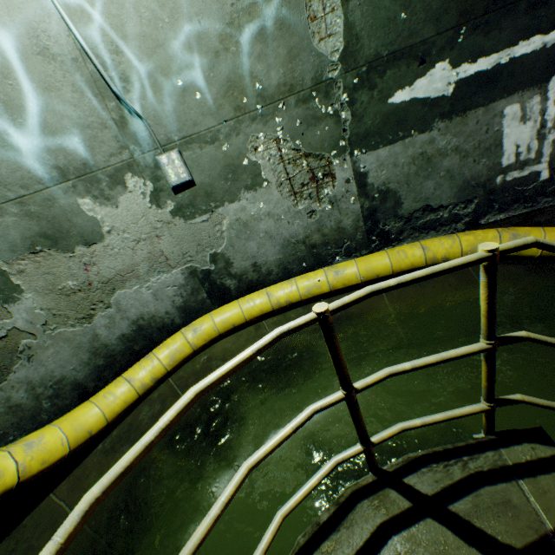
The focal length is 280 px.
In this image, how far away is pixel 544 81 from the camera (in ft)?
11.0

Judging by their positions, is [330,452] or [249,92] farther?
[249,92]

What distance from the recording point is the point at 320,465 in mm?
2758

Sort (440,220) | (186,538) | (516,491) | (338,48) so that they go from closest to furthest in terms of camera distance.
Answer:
(516,491), (186,538), (338,48), (440,220)

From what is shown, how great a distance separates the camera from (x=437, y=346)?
348 centimetres

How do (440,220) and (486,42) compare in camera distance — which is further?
(440,220)

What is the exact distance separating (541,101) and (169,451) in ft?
20.5

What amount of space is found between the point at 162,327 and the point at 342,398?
11.7 feet

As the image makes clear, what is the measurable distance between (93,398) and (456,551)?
3810 mm

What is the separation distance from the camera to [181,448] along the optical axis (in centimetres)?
330

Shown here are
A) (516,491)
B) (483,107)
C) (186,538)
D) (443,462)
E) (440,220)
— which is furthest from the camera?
(440,220)

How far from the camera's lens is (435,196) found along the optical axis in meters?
4.07

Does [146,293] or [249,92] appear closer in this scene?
[249,92]

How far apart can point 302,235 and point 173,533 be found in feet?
12.6

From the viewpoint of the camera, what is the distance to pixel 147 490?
299 cm

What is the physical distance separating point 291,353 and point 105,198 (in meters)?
3.20

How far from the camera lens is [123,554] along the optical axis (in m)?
2.55

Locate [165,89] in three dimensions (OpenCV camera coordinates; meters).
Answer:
(-1.26, -2.11, 3.11)

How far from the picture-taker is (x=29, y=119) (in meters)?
2.72

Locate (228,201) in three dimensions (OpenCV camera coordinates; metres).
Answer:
(-0.71, -1.10, 4.02)

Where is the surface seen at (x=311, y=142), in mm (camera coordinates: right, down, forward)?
(464, -1825, 3756)

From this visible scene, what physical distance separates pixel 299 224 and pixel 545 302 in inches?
128

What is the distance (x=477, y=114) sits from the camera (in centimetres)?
355
